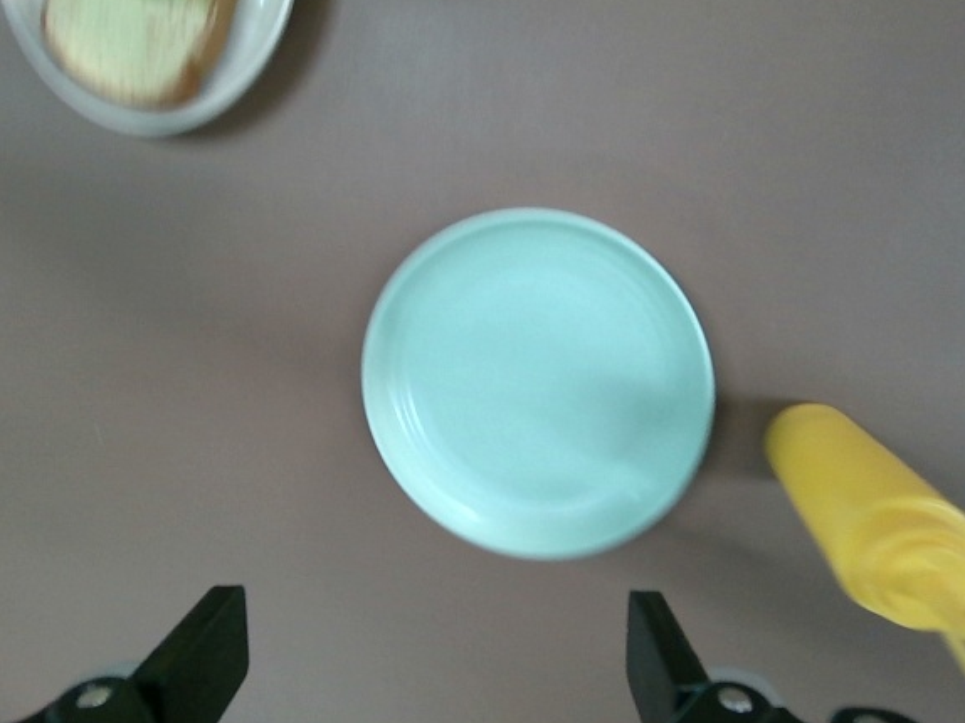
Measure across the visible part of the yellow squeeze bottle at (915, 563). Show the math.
Real size ≈ 4.7 cm
Opposite edges: (871, 611), (963, 513)
Apparent size = √((963 − 871)² + (611 − 513)²) = 134 px
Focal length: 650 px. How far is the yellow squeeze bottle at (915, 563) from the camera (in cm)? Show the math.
Depth = focal length × real size / apparent size = 650 × 4.7 / 134 = 22.8 cm
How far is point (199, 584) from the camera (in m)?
0.485
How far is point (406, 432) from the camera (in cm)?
39.9
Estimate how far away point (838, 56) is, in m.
0.320
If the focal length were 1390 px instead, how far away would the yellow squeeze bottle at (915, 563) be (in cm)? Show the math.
Depth = focal length × real size / apparent size = 1390 × 4.7 / 134 = 48.8 cm
